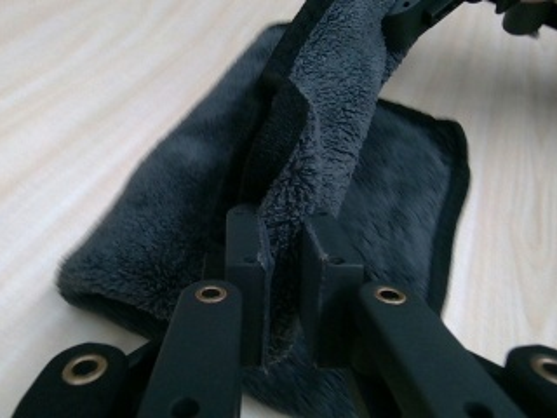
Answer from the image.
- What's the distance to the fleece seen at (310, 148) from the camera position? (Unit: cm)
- Approx. 10.3 centimetres.
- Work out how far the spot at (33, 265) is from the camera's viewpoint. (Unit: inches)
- Approx. 5.9 inches.
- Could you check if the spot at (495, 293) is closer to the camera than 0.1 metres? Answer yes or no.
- No.
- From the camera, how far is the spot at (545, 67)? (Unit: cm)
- Approx. 36.0 centimetres.
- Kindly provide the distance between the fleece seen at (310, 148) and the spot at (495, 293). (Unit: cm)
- Approx. 15.6 centimetres.
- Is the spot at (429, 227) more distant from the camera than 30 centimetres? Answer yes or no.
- No.
